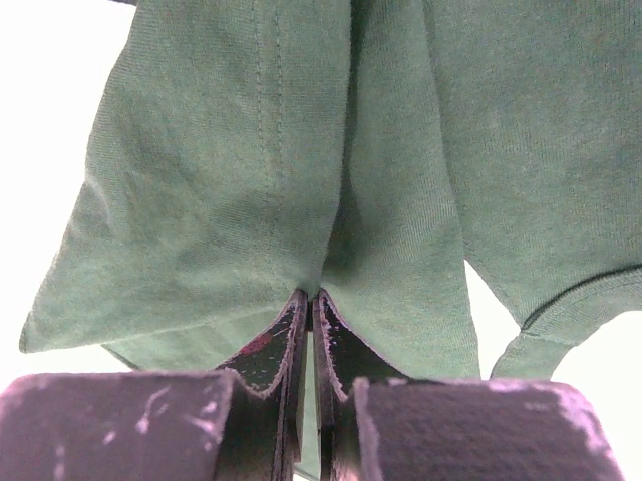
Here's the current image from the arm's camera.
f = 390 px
Checking the green sleeve cloth @ (251, 180) against pixel (524, 329), the one with less depth is the green sleeve cloth @ (251, 180).
The nearer to the camera, of pixel (335, 269) and pixel (142, 121), is pixel (142, 121).
The depth of pixel (378, 267) is 143 millimeters.
The camera is separated from pixel (30, 21) by 117 millimeters.
